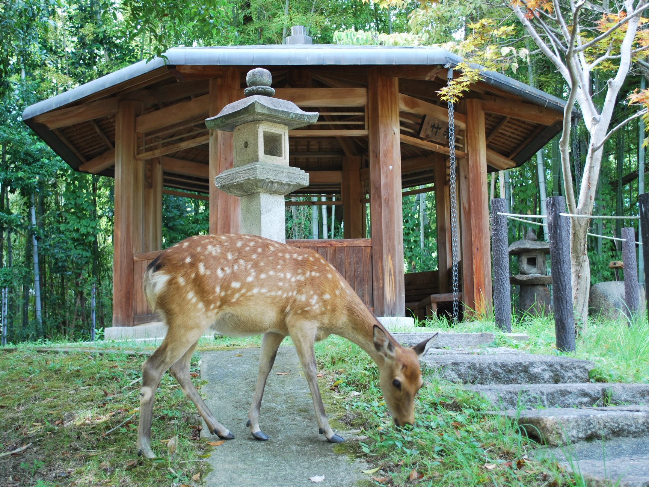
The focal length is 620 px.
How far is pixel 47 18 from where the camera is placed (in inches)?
386

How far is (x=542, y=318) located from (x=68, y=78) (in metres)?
12.8

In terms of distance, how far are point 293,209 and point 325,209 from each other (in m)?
2.58

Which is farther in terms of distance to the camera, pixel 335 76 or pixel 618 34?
pixel 335 76

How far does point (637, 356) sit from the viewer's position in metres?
5.48

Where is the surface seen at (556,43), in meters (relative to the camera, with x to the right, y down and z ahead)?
(2.68, -2.31, 7.22)

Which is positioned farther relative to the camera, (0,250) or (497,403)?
(0,250)

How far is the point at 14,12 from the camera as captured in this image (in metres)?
6.25

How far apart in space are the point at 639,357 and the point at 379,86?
5.31 metres

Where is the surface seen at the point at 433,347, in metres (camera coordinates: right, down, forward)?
(1.06, 1.00, 6.03)

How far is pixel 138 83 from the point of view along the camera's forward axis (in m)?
8.87

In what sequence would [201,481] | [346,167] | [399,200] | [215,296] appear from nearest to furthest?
1. [201,481]
2. [215,296]
3. [399,200]
4. [346,167]

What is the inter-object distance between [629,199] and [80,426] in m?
17.7

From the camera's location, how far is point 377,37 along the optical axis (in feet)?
49.5

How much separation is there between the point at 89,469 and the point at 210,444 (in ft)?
2.31

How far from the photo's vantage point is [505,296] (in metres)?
6.95

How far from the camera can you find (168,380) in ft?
16.5

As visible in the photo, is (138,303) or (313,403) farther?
(138,303)

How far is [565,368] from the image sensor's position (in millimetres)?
4821

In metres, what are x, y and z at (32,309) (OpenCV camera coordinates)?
(-8.29, 1.88, 17.47)

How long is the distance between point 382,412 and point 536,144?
927 cm

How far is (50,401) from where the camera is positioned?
4.69 metres

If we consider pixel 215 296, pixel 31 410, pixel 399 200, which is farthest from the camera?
pixel 399 200
